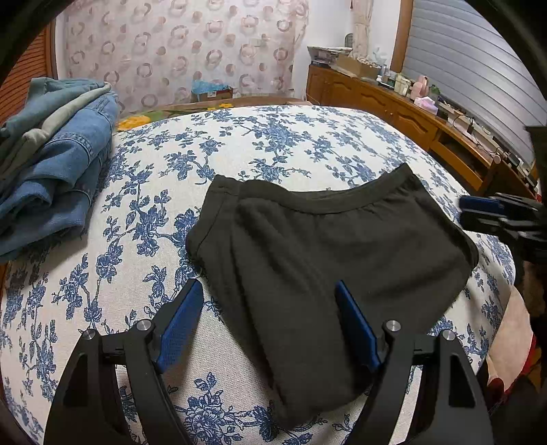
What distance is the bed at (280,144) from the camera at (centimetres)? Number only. 24.2
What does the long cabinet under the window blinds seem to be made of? Brown wood
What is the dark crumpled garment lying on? A white cover with blue flowers
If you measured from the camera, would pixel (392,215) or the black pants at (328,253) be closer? black pants at (328,253)
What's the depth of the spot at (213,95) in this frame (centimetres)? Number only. 144.6
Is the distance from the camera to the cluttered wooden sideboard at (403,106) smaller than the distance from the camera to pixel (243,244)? No
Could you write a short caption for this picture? Robot grippers reach toward a rumpled dark garment beside a stack of folded clothes.
